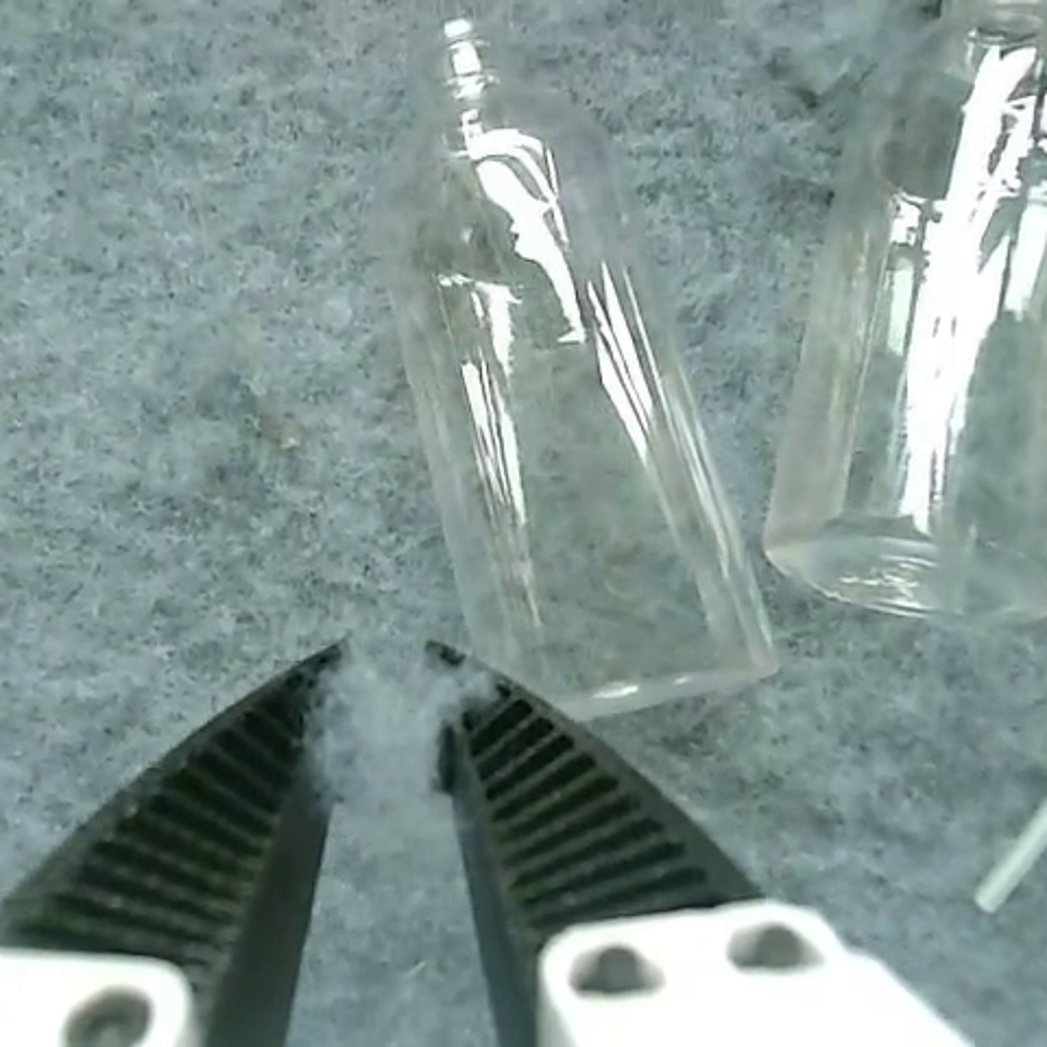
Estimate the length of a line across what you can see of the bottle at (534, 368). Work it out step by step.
True span ≈ 4.8 cm
Endpoints: (414, 402), (671, 331)
Span in pixels = sqrt((671 - 414)^2 + (402 - 331)^2) = 267 px
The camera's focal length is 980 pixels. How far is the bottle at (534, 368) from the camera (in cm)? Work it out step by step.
Distance from the camera = focal length * true span / span in pixels = 980 * 4.8 / 267 = 17.6 cm
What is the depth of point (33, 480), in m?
0.171
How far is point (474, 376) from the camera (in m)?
0.175
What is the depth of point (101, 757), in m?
0.160
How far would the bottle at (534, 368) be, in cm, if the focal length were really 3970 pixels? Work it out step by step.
Distance from the camera = focal length * true span / span in pixels = 3970 * 4.8 / 267 = 71.4 cm
